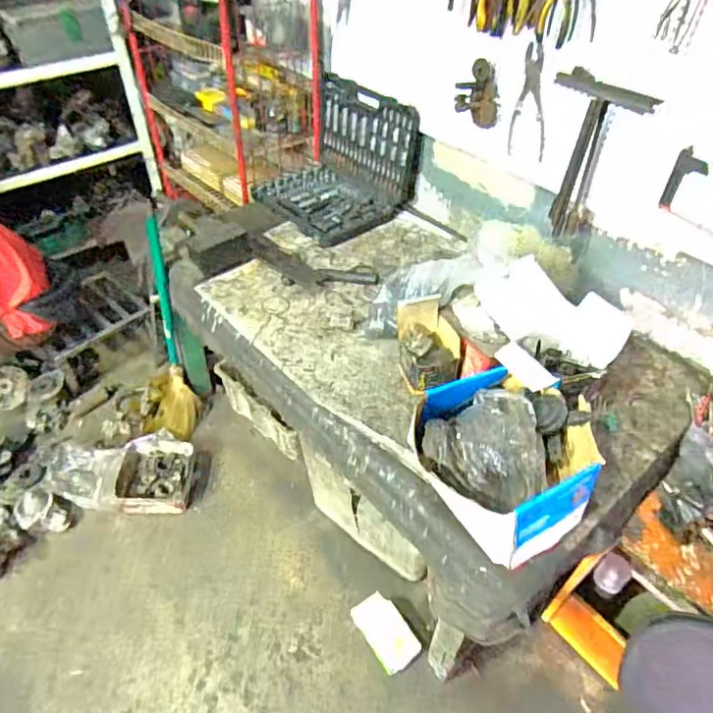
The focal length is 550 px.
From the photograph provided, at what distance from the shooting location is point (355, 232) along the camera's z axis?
5.105 feet

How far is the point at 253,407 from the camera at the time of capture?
153.7 centimetres

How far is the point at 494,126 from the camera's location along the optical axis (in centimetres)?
130.6

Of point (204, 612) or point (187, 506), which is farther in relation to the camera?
point (187, 506)

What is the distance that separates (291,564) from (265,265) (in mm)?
797

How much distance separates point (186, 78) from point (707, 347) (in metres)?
1.831

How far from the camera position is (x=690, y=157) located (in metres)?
1.013

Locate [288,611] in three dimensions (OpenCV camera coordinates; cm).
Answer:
(-17.2, 64.2, 137.9)

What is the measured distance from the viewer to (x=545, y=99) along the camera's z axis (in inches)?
46.39

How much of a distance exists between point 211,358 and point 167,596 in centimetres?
67.7

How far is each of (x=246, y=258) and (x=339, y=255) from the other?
0.816 feet

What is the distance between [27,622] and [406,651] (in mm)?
919

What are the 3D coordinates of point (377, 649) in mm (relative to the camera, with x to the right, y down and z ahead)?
(50, 697, 1302)

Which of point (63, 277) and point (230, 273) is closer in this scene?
point (230, 273)

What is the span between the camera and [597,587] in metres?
1.274

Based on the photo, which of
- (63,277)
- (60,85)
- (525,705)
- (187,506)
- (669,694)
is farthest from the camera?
(60,85)

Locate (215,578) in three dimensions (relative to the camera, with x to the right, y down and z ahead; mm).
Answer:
(-370, 584, 1437)

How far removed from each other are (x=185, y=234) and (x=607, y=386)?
3.675 ft

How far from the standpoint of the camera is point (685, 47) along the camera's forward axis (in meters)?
0.929

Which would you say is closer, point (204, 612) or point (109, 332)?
point (204, 612)

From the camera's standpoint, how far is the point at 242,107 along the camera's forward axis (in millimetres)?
1677

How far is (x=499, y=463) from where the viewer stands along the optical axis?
0.876m

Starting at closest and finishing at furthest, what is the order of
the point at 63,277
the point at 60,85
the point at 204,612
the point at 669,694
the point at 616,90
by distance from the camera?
the point at 669,694 < the point at 616,90 < the point at 204,612 < the point at 63,277 < the point at 60,85
